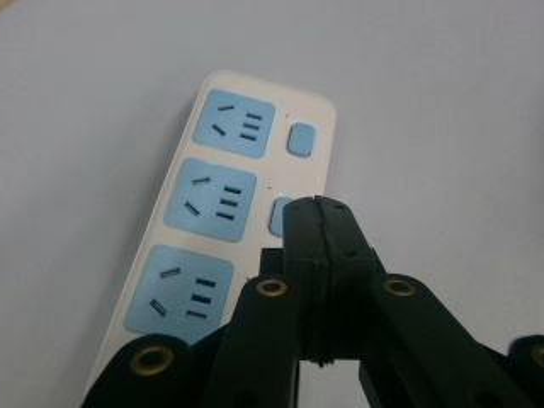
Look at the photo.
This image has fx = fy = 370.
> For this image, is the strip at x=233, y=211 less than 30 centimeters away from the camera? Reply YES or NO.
YES
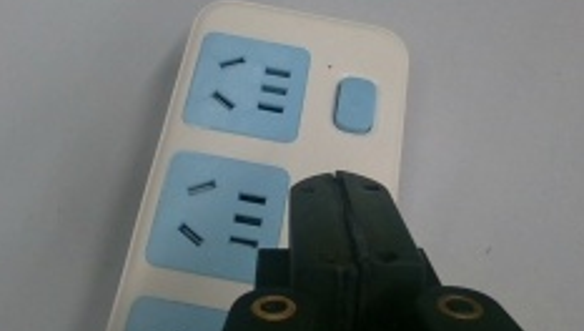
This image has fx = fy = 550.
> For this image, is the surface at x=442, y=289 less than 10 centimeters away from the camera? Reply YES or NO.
YES
